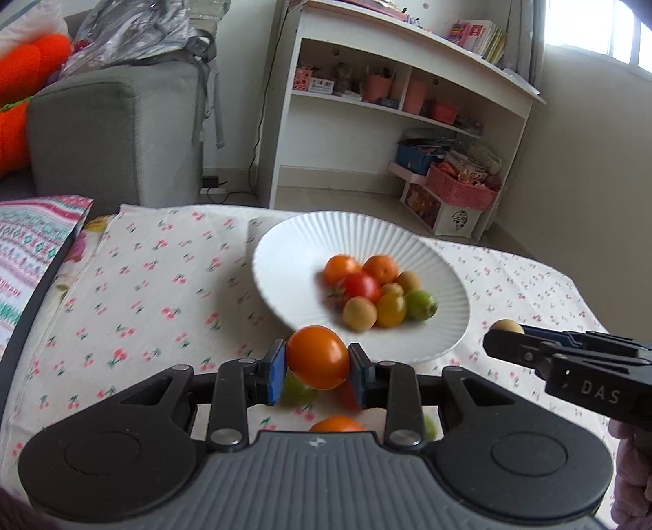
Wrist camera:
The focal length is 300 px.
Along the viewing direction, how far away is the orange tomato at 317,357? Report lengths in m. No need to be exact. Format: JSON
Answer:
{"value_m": 0.13}
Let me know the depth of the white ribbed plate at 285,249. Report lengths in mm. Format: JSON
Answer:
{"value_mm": 294}
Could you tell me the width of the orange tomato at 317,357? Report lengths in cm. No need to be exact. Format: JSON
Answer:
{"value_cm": 3}
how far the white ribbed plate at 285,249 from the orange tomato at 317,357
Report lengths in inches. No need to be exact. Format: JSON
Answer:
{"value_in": 7}
